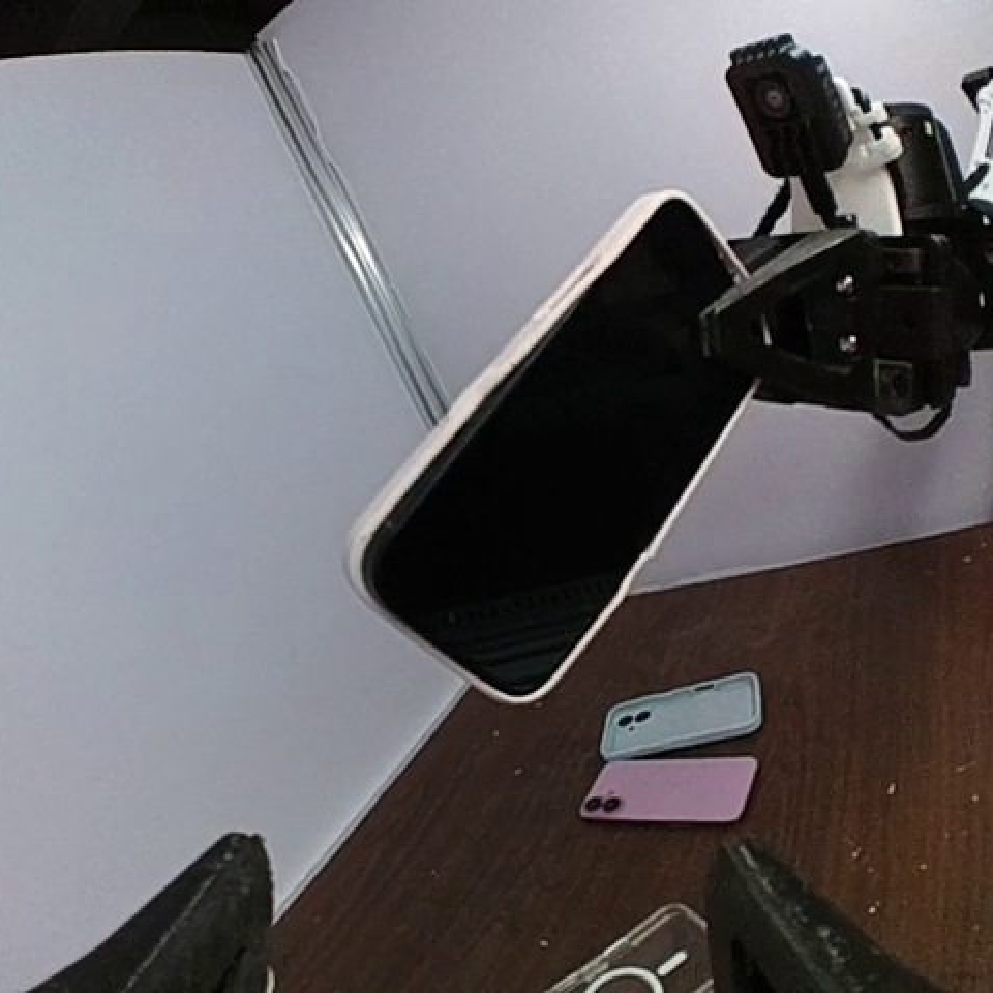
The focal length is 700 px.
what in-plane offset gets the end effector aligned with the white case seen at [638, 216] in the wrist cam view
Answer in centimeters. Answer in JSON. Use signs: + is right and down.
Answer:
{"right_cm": 4.2, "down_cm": -9.0}
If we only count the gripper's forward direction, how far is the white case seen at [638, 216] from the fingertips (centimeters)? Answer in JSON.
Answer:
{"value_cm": 14.2}
